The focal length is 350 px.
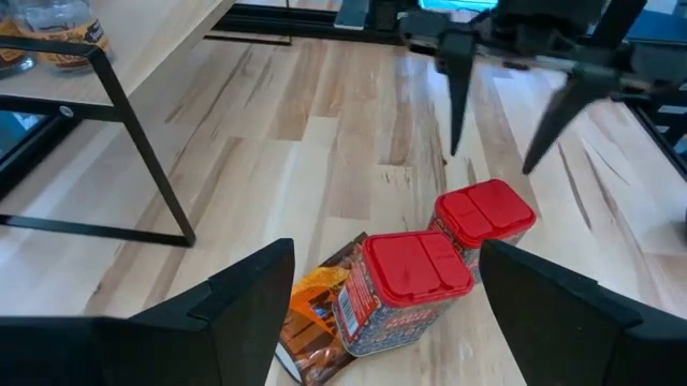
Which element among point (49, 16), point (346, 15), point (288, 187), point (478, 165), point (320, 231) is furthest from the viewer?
point (346, 15)

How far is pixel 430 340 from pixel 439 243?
9.3 cm

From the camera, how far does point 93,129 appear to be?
16.36 inches

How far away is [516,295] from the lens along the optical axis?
83 millimetres

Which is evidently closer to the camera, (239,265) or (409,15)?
(239,265)

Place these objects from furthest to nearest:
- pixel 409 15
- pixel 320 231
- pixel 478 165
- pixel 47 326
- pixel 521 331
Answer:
pixel 478 165 → pixel 320 231 → pixel 409 15 → pixel 521 331 → pixel 47 326

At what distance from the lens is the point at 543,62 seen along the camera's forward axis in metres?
0.248

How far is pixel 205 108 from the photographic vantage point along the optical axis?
1.487ft

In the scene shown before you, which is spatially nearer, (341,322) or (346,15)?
(341,322)

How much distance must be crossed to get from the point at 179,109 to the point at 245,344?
1.478 feet

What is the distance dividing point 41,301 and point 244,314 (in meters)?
0.304

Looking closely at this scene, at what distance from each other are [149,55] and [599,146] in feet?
1.643

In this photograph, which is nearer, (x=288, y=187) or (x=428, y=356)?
(x=428, y=356)

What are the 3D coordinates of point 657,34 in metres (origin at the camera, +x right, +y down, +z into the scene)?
(0.546, -0.284, 0.604)

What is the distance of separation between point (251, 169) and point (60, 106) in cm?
19.0

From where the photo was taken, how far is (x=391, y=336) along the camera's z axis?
229 mm

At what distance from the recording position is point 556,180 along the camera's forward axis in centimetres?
39.1

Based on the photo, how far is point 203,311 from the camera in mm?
63

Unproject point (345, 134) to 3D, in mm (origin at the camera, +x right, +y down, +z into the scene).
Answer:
(-2, -77, 430)

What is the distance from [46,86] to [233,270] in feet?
0.733

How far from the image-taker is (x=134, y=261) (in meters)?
0.300

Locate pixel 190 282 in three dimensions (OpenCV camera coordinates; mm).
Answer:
(-131, 72, 289)

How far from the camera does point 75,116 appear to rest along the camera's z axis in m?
0.210
